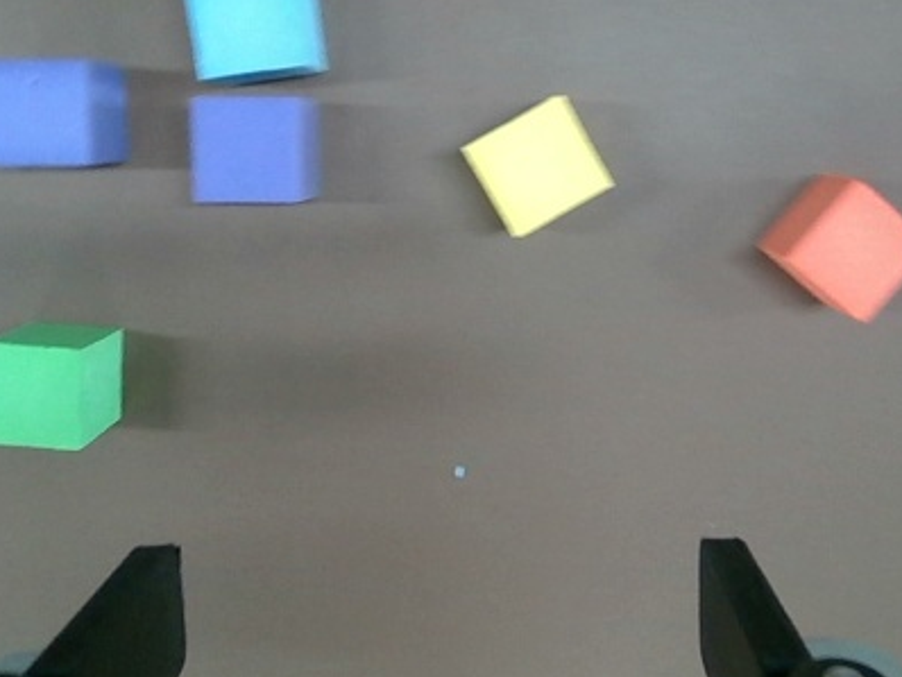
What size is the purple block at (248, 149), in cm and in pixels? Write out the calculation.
True size ≈ 7.1 cm
Endpoints: (191, 149), (318, 149)
Apparent size = 318 − 191 = 127 px
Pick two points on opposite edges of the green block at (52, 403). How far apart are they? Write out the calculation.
True size ≈ 7.6 cm
Endpoints: (52, 324), (52, 447)
Apparent size = 447 − 324 = 123 px
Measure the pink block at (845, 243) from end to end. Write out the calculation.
True size ≈ 8.0 cm
Endpoints: (796, 201), (897, 288)
Apparent size = √((897 − 796)² + (288 − 201)²) = 133 px
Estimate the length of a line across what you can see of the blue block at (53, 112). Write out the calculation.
True size ≈ 6.0 cm
Endpoints: (53, 60), (53, 166)
Apparent size = 166 − 60 = 106 px
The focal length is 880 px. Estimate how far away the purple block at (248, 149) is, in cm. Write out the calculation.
Depth = focal length × true size / apparent size = 880 × 7.1 / 127 = 49.2 cm
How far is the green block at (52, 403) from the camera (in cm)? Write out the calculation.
Depth = focal length × true size / apparent size = 880 × 7.6 / 123 = 54.4 cm
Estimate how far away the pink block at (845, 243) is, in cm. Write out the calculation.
Depth = focal length × true size / apparent size = 880 × 8.0 / 133 = 52.9 cm
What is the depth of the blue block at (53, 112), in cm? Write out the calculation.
Depth = focal length × true size / apparent size = 880 × 6.0 / 106 = 49.8 cm
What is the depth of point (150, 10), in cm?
54.7
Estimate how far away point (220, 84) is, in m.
0.55
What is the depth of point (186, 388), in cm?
57.4
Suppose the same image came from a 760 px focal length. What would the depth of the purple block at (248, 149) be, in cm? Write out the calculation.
Depth = focal length × true size / apparent size = 760 × 7.1 / 127 = 42.5 cm
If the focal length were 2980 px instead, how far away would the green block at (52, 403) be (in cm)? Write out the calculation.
Depth = focal length × true size / apparent size = 2980 × 7.6 / 123 = 184.1 cm
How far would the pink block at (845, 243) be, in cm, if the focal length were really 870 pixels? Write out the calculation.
Depth = focal length × true size / apparent size = 870 × 8.0 / 133 = 52.3 cm
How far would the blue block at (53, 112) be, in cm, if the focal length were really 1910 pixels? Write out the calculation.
Depth = focal length × true size / apparent size = 1910 × 6.0 / 106 = 108.1 cm
